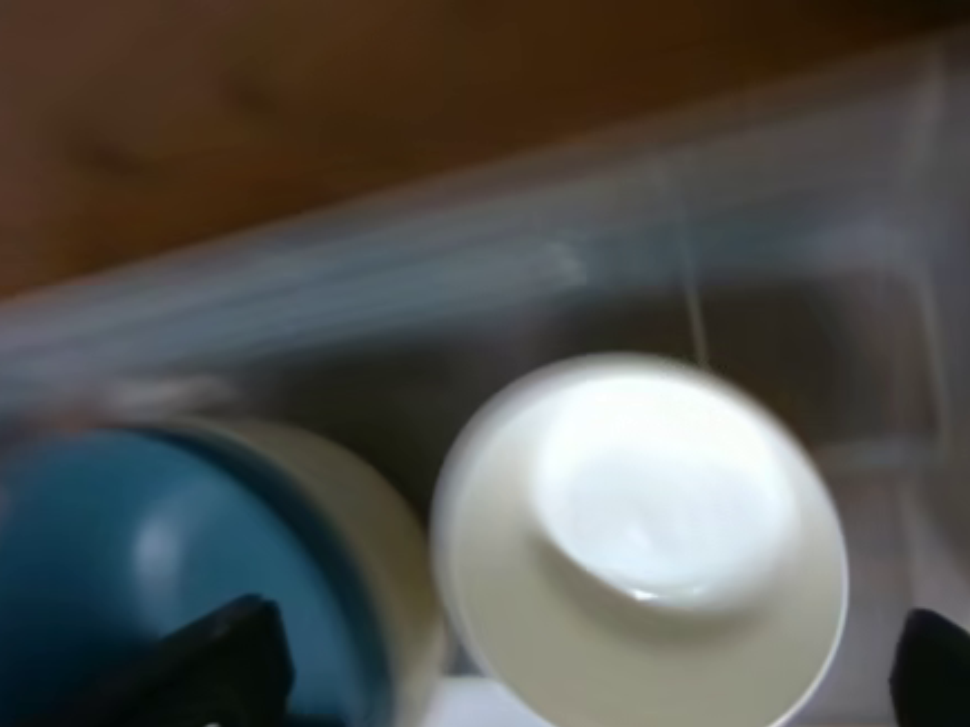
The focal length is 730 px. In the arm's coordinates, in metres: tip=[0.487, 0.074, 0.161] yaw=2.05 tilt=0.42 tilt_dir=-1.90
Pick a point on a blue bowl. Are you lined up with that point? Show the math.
Blue bowl: at (132, 536)
Where the gripper would land: (723, 442)
Error right in the image ≈ -0.227 m
Error up in the image ≈ -0.044 m
Image right, in the arm's axes = (cos(yaw), sin(yaw)) = (cos(2.05), sin(2.05)) = (-0.461, 0.887)
Image up, in the arm's axes = (-sin(yaw), cos(yaw)) = (-0.887, -0.461)
Move = error right * image right + error up * image up = -0.227 * (-0.461, 0.887) + (-0.044) * (-0.887, -0.461) = (0.144, -0.181) m
Goal = tip + move = (0.487, 0.074) + (0.144, -0.181) = (0.631, -0.107) m
Length of the move = sqrt(0.144^2 + (-0.181)^2) = 0.231 m
Lined up (within 0.02 m)? 0.231 >= 0.02, so no
